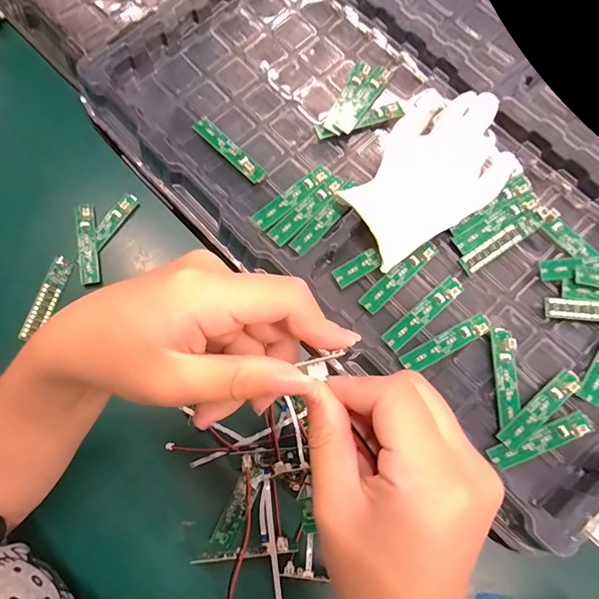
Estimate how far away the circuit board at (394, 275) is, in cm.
33.9
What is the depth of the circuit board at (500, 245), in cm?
34.3
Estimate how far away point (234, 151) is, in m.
0.363
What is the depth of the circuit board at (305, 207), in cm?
35.2
